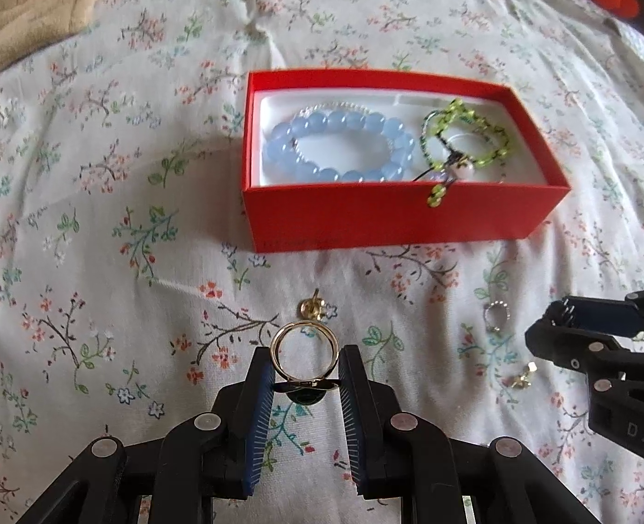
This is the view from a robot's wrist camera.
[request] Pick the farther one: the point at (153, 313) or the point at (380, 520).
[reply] point at (153, 313)
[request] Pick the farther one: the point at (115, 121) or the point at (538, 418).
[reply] point at (115, 121)
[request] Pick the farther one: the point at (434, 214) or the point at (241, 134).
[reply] point at (241, 134)
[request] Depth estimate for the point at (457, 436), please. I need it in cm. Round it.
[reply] 15
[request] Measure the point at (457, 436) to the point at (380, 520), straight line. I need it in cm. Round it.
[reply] 6
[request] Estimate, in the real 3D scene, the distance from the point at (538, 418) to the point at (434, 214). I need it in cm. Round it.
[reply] 14
